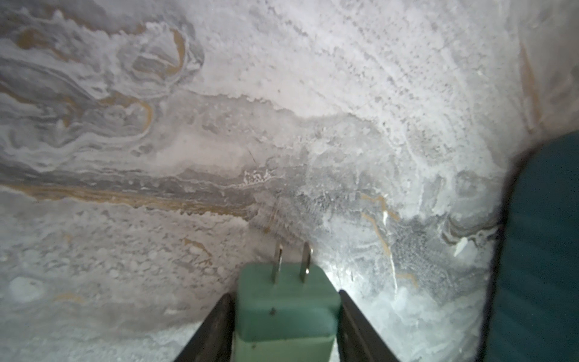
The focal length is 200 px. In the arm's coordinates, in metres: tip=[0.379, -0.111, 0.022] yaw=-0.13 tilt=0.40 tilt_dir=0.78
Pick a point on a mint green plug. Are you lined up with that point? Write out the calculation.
Mint green plug: at (283, 313)
Spot straight below the gripper: (285, 298)
Gap right in the image ≈ -0.005 m
Gap up in the image ≈ 0.009 m (as if seen from straight overhead; perspective puts the point's pixel below the landing spot)
Image right, in the arm's axes = (cos(yaw), sin(yaw)) = (cos(-0.13), sin(-0.13)) = (0.992, -0.130)
Image up, in the arm's axes = (-sin(yaw), cos(yaw)) = (0.130, 0.992)
Move = gap right · image right + gap up · image up = -0.005 · (0.992, -0.130) + 0.009 · (0.130, 0.992) = (-0.004, 0.010) m
Goal = tip + move = (0.379, -0.111) + (-0.004, 0.010) = (0.375, -0.101) m
Length of the move = √((-0.004)² + 0.010²) = 0.011 m
Lined up (within 0.02 m)? 0.011 < 0.02, so yes
